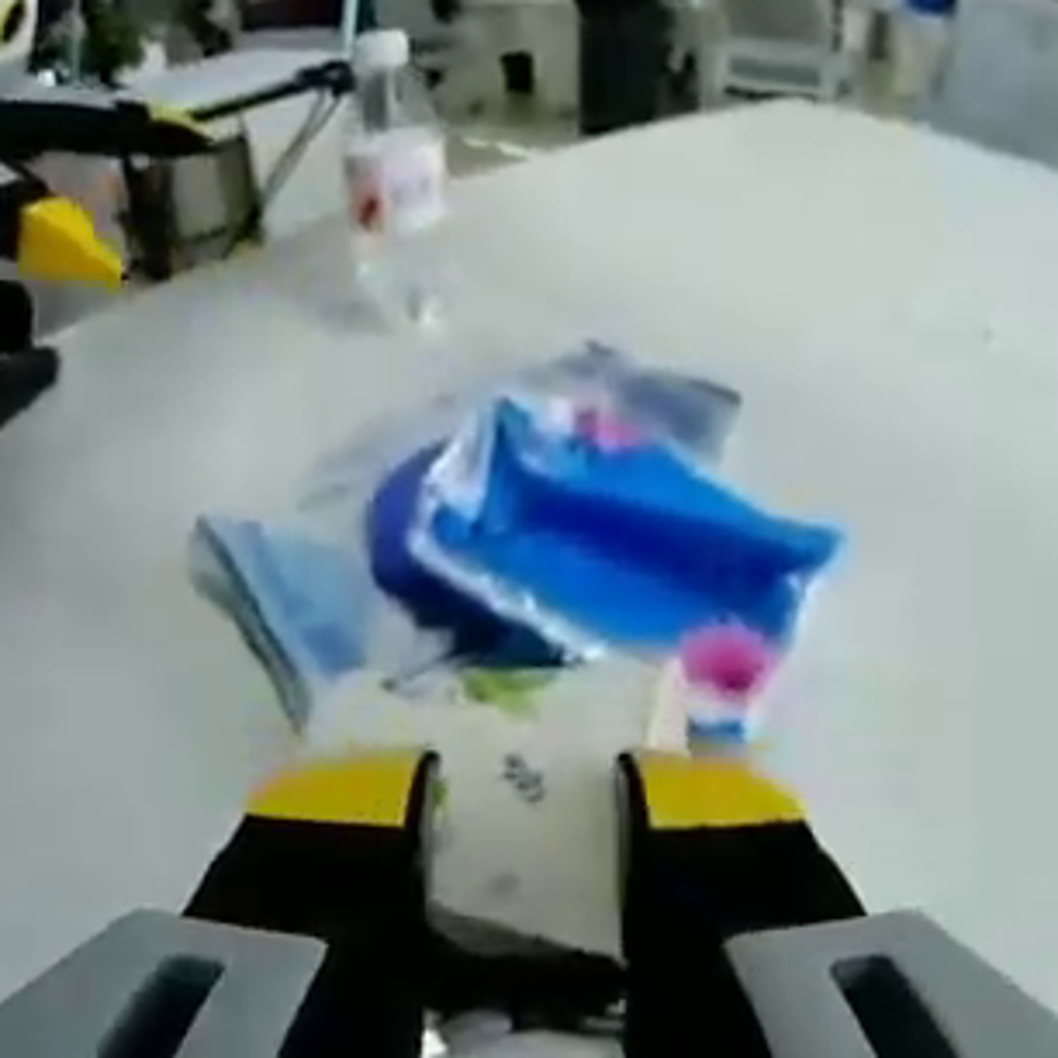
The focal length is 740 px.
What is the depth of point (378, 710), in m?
0.153
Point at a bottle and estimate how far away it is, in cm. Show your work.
Position in the image: (392, 160)
Edge pixels: (347, 178), (444, 178)
Apparent size = 444 − 347 = 97 px
True size ≈ 5.5 cm
Distance from the camera = focal length × true size / apparent size = 740 × 5.5 / 97 = 42.0 cm
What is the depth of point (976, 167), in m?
0.701
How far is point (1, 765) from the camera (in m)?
0.203
